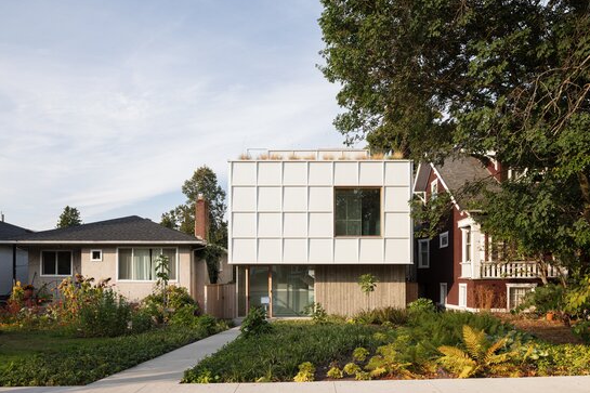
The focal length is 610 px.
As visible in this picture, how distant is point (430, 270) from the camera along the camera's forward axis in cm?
3074

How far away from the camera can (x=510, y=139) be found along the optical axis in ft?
42.2

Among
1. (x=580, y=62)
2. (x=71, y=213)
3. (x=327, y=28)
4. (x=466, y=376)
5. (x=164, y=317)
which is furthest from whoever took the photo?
(x=71, y=213)

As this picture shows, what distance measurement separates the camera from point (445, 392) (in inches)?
325

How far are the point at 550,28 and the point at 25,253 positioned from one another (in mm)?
26968

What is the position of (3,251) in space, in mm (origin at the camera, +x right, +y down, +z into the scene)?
(-13494, 2558, 28122)

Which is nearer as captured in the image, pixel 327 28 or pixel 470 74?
pixel 470 74

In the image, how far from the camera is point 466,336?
9.50 m

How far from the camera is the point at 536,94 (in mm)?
13174

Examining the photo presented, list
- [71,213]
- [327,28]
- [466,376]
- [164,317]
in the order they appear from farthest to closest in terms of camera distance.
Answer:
1. [71,213]
2. [164,317]
3. [327,28]
4. [466,376]

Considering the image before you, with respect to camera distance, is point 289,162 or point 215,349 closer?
point 215,349

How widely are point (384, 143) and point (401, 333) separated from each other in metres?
13.9

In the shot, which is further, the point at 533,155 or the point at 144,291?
the point at 144,291

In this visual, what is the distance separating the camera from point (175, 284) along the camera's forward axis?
24941 mm

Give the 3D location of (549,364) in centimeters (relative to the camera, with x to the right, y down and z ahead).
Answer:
(407, 268, 979)

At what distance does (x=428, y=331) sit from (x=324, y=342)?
1957 mm

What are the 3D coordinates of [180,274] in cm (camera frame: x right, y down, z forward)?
(-473, 321, 2507)

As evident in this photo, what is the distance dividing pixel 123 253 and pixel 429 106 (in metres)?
14.6

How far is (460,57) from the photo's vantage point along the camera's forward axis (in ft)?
51.0

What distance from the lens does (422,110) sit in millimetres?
16486

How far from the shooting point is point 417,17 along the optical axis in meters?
13.7

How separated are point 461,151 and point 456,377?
28.7 feet

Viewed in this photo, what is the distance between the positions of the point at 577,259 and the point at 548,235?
221 centimetres
